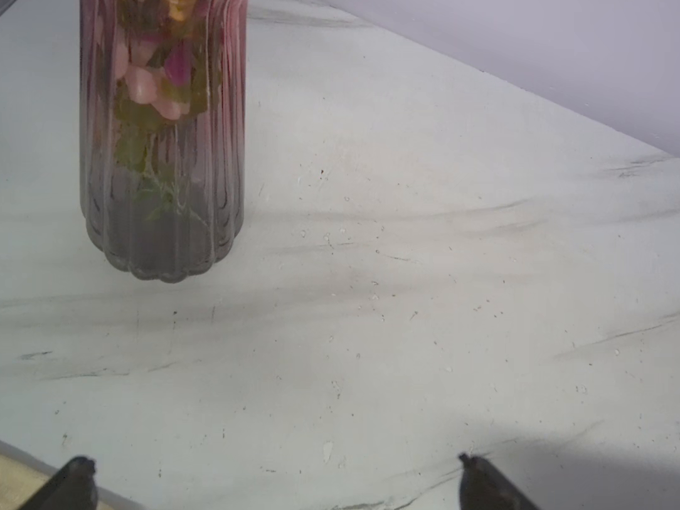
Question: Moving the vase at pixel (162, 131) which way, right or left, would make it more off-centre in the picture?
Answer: Left.

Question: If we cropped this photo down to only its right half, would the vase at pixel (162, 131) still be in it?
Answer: No.

